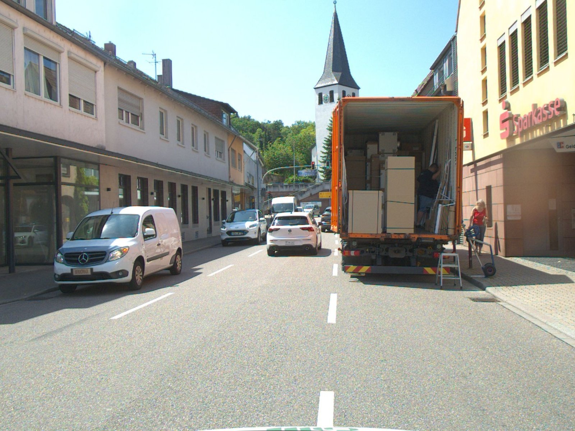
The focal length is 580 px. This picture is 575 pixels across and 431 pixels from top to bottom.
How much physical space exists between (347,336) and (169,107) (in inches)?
901

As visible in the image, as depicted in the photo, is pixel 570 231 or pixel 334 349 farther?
pixel 570 231

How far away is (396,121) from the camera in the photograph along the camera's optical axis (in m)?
16.4

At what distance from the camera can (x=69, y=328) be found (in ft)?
26.6

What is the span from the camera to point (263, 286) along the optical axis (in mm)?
11865

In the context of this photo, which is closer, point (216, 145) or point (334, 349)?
point (334, 349)

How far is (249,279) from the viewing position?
1327 centimetres

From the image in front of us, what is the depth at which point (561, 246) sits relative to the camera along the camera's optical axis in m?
17.2

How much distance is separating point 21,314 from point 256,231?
1842 cm

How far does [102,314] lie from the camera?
9.35 m

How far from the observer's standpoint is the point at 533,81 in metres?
14.5

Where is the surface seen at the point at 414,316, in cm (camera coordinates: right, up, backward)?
(187, -143, -861)

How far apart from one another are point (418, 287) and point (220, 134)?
2788 cm

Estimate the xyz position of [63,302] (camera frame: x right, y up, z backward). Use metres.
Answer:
(-4.32, -1.60, -11.17)

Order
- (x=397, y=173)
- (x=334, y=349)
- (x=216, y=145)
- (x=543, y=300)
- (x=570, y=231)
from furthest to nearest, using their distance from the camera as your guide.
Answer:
(x=216, y=145)
(x=570, y=231)
(x=397, y=173)
(x=543, y=300)
(x=334, y=349)

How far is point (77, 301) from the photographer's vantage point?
1124 cm

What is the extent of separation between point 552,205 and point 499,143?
233 centimetres

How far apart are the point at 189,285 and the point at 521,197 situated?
10.2m

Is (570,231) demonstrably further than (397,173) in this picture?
Yes

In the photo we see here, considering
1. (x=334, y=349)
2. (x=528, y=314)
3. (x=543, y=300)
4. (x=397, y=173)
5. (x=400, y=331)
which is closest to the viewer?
(x=334, y=349)

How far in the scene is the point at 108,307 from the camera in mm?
10120

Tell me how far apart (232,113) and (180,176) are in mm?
17916

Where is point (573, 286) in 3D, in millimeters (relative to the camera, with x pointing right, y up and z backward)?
(5446, -1289, -11107)
